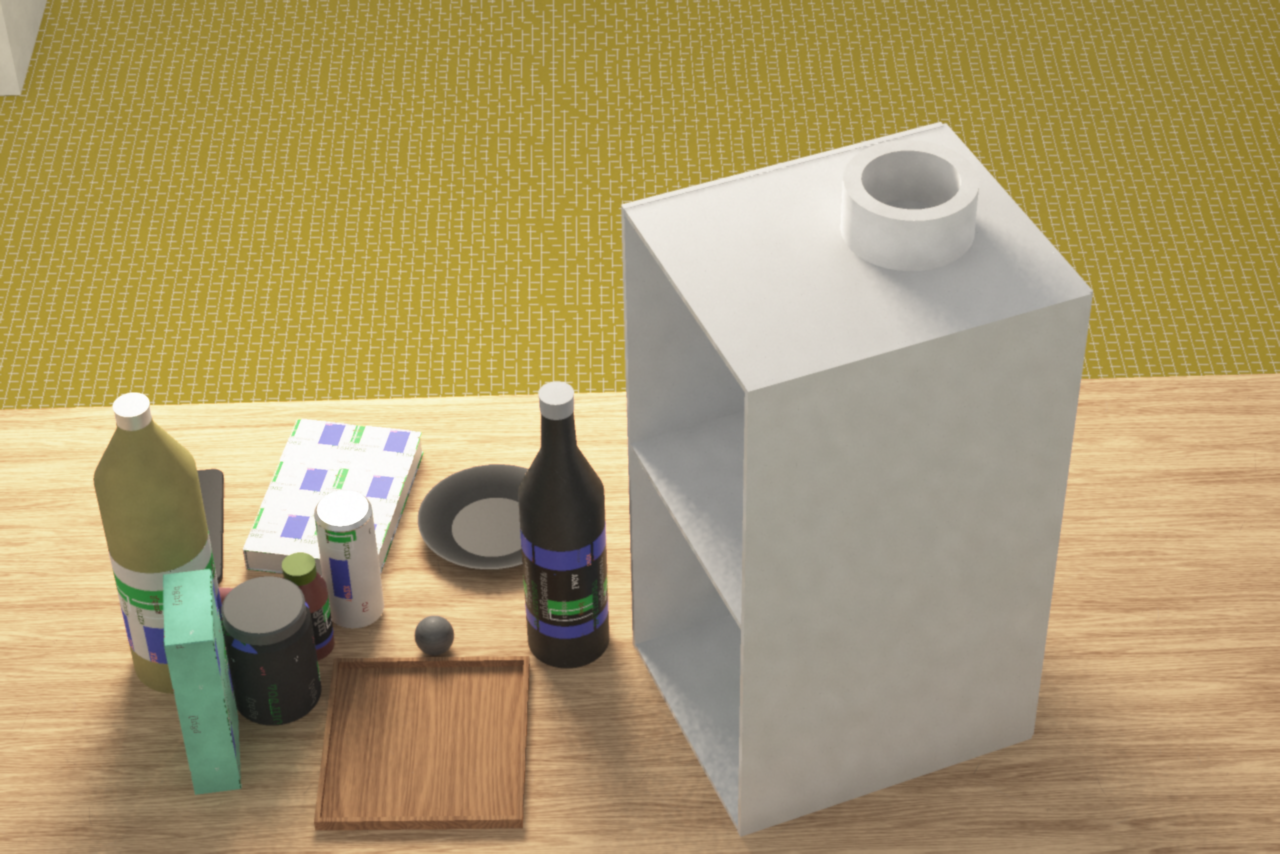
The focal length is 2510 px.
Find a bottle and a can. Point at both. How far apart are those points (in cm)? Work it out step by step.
Bottle: pixel (149, 527), depth: about 213.5 cm
Can: pixel (349, 558), depth: about 226.5 cm
Gap in the image plane: about 15.9 cm
Depth gap = 226.5 - 213.5 = 13.0 cm
Total distance = sqrt(gap in the image plane^2 + depth gap^2) = sqrt(15.9^2 + 13.0^2) = 20.5 cm
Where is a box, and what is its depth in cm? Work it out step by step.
Pixel: (201, 681)
Edge pixels: (173, 686), (230, 676)
Span in pixels = sqrt((230 - 173)^2 + (686 - 676)^2) = 58 px
Actual span: about 5.0 cm
Depth = focal length * actual span / span in pixels = 2510 * 5.0 / 58 = 216.4 cm
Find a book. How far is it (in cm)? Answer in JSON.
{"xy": [325, 471], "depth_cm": 245.3}
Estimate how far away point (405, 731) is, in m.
2.233
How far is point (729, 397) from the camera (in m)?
2.148
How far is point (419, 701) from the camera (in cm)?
225.9
